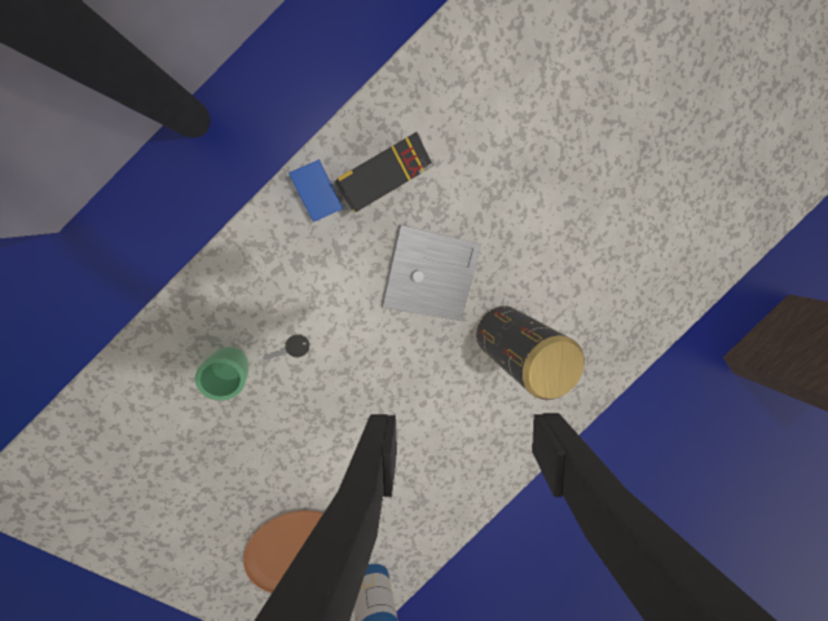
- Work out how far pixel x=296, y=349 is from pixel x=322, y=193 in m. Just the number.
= 0.170
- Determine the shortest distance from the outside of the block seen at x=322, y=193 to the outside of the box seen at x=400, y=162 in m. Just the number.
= 0.005
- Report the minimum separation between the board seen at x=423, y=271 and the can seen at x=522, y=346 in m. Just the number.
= 0.025
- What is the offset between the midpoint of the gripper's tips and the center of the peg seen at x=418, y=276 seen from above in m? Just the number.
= 0.068
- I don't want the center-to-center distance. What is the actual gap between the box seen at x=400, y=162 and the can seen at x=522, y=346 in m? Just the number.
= 0.179
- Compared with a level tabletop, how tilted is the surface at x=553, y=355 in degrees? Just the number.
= 0
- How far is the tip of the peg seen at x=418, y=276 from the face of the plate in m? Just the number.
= 0.009
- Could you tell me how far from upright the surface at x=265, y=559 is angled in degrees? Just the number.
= 90
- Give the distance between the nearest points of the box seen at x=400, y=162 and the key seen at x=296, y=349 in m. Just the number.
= 0.145
